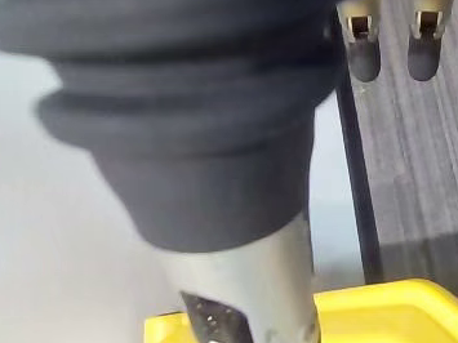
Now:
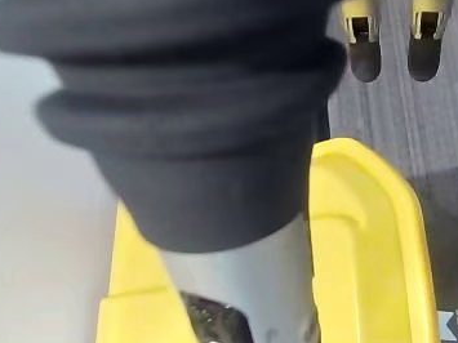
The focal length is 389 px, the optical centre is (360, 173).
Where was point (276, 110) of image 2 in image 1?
on the gripper
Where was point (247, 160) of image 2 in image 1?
on the gripper
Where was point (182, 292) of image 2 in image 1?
on the gripper
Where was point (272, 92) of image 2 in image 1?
on the gripper
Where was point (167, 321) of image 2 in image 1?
out of view
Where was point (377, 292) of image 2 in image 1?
out of view
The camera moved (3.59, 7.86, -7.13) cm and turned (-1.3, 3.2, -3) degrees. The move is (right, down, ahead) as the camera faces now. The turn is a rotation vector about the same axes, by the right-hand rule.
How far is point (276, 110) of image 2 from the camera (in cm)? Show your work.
In image 1: it moves with the camera, so can't triangulate
Estimated depth ≈ 5.1 cm
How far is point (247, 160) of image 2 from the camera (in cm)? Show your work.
In image 1: it moves with the camera, so can't triangulate
Estimated depth ≈ 5.2 cm
